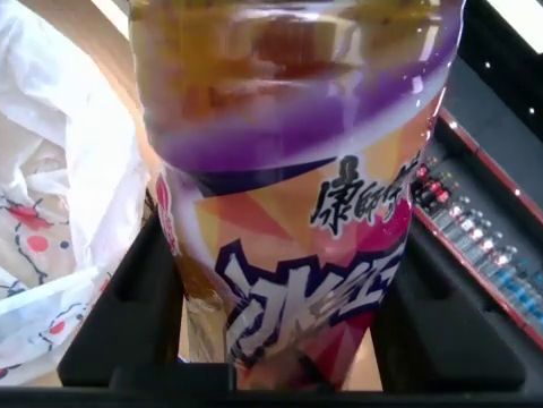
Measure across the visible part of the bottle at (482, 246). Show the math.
Actual span ≈ 20.1 cm
Opposite edges: (467, 259), (500, 232)
Span in pixels = √((500 − 467)² + (259 − 232)²) = 43 px
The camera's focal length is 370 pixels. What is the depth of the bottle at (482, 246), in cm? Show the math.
Depth = focal length × actual span ÷ span in pixels = 370 × 20.1 ÷ 43 = 173.0 cm
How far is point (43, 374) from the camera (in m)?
0.253
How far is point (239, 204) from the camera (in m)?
0.069
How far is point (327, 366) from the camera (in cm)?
9.2
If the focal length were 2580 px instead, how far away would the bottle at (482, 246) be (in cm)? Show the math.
Depth = focal length × actual span ÷ span in pixels = 2580 × 20.1 ÷ 43 = 1206.0 cm
